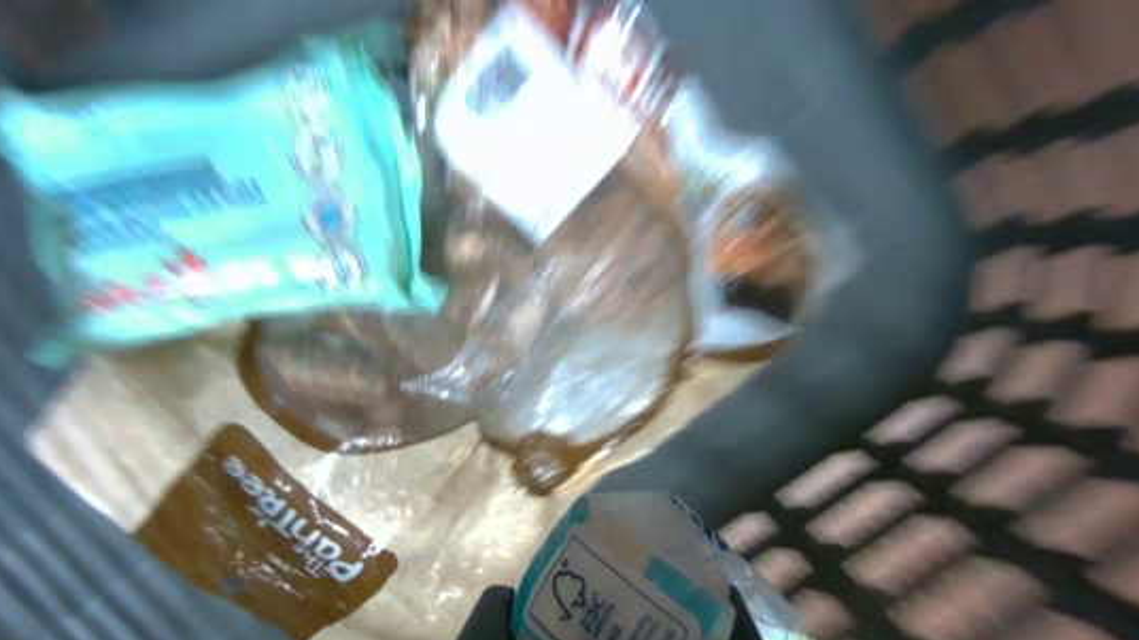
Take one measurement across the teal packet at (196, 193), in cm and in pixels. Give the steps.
Actual size ≈ 6.4 cm
Opposite edges: (178, 83), (218, 324)
Apparent size = √((218 − 178)² + (324 − 83)²) = 244 px
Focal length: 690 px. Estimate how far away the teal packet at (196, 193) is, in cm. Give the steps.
Distance from the camera = focal length × actual size ÷ apparent size = 690 × 6.4 ÷ 244 = 18.1 cm
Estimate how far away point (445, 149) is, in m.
0.195
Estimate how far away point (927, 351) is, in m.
0.233
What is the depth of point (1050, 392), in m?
0.187
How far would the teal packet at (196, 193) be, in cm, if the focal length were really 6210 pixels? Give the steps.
Distance from the camera = focal length × actual size ÷ apparent size = 6210 × 6.4 ÷ 244 = 162.9 cm
